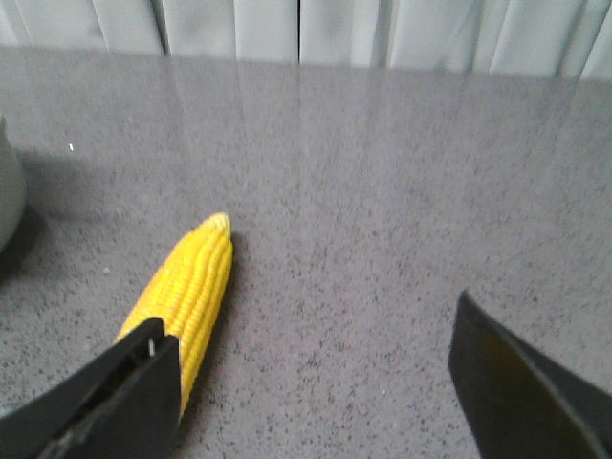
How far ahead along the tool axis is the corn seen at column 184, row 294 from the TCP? approx. 15.2 cm
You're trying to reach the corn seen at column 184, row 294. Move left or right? left
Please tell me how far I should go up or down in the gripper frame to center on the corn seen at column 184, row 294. 7.2 cm down
